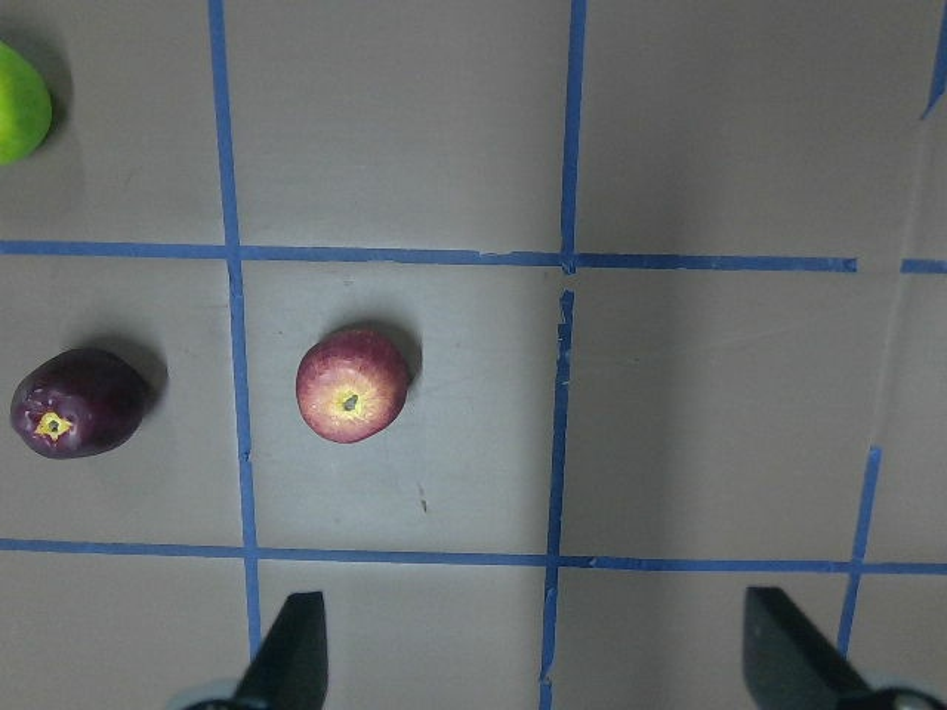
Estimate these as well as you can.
After the dark purple apple at (77,404) and the red apple at (351,404) trade places, the red apple at (351,404) ends up on which side of where it started in the image, left or right?
left
To slip past the dark purple apple at (77,404) without contact, should the gripper travel along the left or right part of the frame?
right
